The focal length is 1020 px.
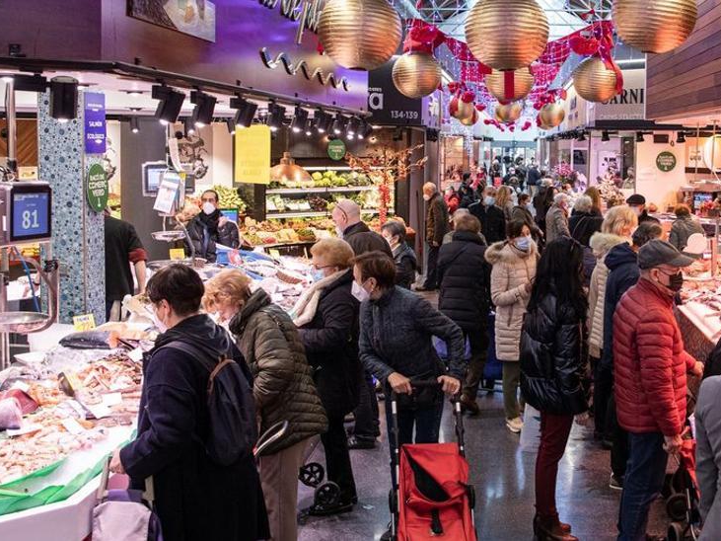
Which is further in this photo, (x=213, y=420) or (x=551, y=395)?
(x=551, y=395)

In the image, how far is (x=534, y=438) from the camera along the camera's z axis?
6636mm

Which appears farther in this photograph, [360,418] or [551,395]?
[360,418]

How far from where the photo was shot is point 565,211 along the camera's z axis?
1421 cm

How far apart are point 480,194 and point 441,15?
2178cm

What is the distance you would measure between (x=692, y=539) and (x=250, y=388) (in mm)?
2504

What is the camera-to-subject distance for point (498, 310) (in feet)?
25.5

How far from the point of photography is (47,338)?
669 cm

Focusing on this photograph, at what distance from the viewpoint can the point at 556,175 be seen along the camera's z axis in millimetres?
31212

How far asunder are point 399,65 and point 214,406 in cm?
454

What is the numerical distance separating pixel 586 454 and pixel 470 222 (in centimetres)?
220

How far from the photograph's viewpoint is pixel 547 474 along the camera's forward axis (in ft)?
18.3

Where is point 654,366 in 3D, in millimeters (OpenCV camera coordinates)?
(1383, 453, 4699)

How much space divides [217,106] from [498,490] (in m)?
6.37

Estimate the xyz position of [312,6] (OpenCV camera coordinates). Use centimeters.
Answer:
(-50, -277, 1072)

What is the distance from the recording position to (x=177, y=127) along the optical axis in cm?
1406

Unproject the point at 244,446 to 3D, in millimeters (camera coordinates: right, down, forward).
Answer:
(-454, 691, 4033)

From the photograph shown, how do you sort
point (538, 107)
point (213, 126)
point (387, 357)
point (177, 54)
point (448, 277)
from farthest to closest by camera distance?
1. point (538, 107)
2. point (213, 126)
3. point (448, 277)
4. point (177, 54)
5. point (387, 357)

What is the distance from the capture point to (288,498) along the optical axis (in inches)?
203

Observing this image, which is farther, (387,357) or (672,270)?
(387,357)

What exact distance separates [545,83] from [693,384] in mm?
24160

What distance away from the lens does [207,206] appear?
10955mm

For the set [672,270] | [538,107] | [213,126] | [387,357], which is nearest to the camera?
[672,270]
